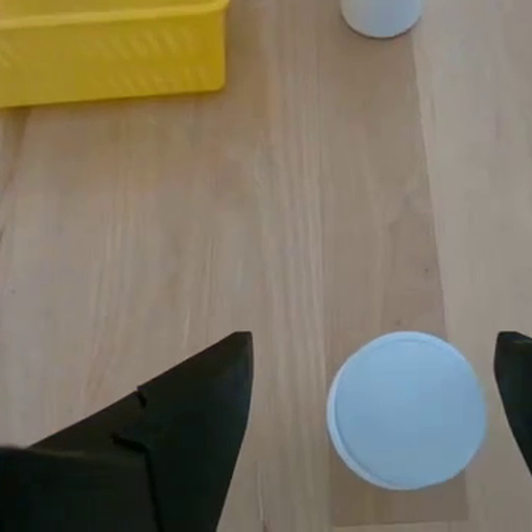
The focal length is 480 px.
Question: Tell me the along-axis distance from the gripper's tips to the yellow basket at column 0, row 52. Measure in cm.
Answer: 11.2cm

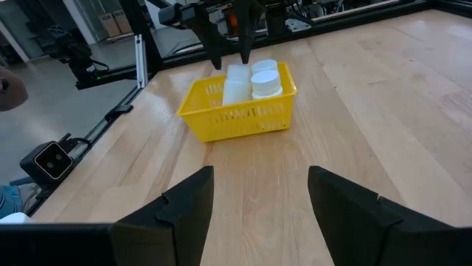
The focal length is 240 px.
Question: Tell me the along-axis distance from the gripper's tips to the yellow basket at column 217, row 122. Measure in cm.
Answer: 20.3cm

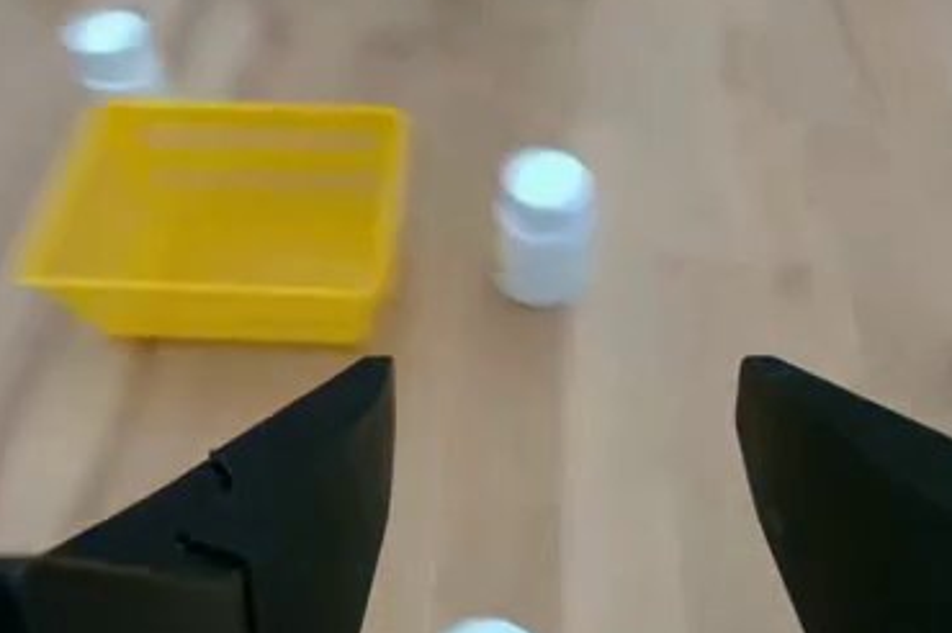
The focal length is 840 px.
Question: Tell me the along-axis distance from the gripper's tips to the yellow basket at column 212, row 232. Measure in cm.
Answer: 30.8cm

